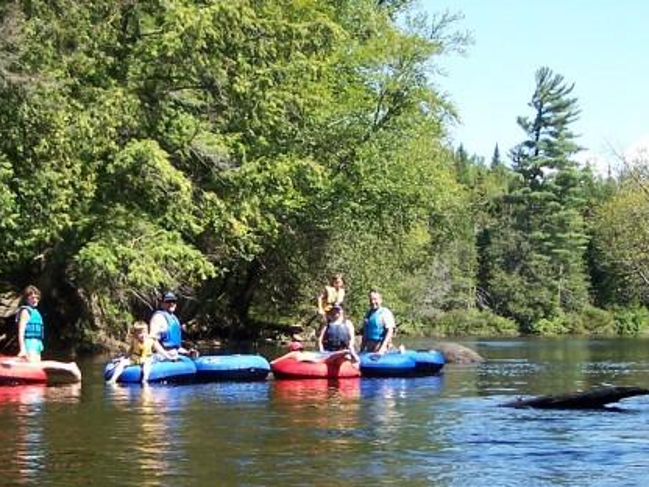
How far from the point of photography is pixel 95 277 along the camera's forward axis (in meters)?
30.6

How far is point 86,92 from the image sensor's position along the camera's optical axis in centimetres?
2812

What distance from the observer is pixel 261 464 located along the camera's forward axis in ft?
36.5

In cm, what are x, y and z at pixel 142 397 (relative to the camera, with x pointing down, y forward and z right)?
(222, 1878, -263)

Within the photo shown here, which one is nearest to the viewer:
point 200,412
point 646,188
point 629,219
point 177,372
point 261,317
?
point 200,412

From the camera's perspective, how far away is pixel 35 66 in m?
24.6

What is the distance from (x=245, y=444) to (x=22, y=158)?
565 inches

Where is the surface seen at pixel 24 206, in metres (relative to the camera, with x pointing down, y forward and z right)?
(-0.75, 26.62, -6.15)

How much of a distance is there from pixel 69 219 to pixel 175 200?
3288 mm

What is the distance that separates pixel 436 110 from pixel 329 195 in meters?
4.93

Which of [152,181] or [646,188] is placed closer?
[152,181]

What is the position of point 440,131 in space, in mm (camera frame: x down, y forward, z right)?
(-3543, 41868, 3688)

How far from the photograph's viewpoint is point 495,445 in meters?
12.7

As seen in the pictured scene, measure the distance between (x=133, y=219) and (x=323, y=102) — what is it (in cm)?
886

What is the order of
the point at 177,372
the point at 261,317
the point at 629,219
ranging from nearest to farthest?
the point at 177,372, the point at 261,317, the point at 629,219

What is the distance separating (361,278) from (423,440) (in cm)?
2810

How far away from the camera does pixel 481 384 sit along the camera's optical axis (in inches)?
867

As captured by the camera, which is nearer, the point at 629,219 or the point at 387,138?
the point at 387,138

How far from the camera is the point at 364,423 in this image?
14.9 meters

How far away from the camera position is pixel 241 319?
42448 mm

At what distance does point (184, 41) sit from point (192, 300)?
10414mm

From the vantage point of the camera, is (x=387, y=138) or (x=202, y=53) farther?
(x=387, y=138)

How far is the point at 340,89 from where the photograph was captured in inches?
1549
